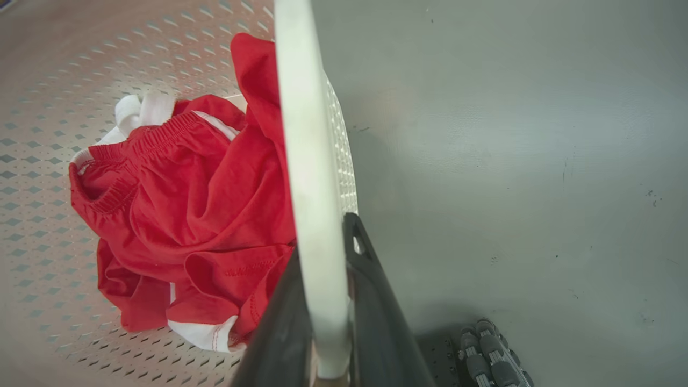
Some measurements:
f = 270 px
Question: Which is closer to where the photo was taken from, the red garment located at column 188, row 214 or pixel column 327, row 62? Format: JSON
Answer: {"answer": "red garment located at column 188, row 214"}

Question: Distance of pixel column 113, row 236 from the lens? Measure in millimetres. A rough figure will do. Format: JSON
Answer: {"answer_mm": 218}

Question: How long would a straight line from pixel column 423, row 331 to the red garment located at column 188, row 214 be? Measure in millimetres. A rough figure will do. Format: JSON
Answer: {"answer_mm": 189}

